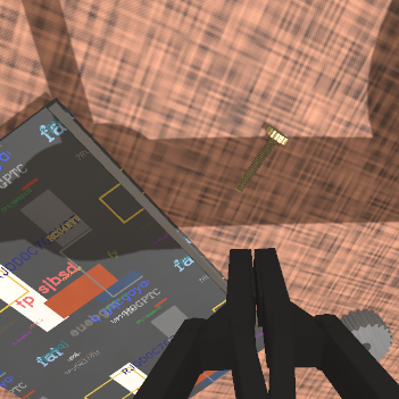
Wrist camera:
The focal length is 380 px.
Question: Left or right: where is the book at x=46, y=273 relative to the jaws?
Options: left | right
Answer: left

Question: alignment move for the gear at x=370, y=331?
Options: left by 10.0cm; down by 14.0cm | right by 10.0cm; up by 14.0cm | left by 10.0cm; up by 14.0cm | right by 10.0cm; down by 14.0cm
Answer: right by 10.0cm; down by 14.0cm

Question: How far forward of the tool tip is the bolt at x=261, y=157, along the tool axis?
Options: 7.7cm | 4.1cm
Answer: 7.7cm

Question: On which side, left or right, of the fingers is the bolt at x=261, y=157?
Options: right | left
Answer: right

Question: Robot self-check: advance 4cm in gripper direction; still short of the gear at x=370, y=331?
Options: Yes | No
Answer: Yes

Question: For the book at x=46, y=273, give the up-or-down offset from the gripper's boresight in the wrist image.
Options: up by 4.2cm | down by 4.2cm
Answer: down by 4.2cm

